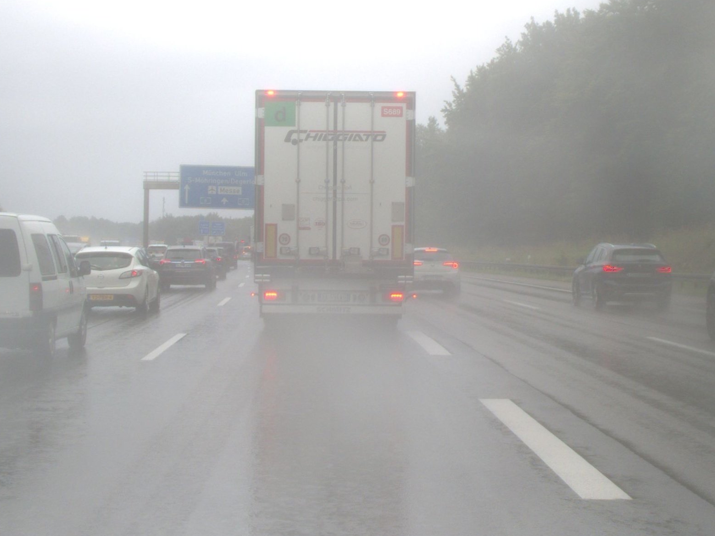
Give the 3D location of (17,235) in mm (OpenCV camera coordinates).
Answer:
(-4104, -390, 18874)

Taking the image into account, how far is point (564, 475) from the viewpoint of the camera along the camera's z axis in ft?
34.0

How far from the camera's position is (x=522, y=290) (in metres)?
25.1

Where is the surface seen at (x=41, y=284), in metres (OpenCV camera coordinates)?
(-3.78, 0.19, 18.72)

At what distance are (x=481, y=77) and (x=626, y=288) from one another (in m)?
12.3

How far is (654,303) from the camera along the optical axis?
36295 millimetres

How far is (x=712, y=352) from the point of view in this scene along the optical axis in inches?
880

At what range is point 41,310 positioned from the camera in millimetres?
18729

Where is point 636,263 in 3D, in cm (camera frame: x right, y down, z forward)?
(645, -11, 3625)

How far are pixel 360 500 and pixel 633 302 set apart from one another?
12.9 m

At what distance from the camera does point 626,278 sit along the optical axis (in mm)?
36075

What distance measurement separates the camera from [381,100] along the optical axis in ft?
82.7

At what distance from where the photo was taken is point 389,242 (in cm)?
2504

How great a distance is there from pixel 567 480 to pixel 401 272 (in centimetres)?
1521

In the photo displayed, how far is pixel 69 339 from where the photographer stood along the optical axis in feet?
61.9
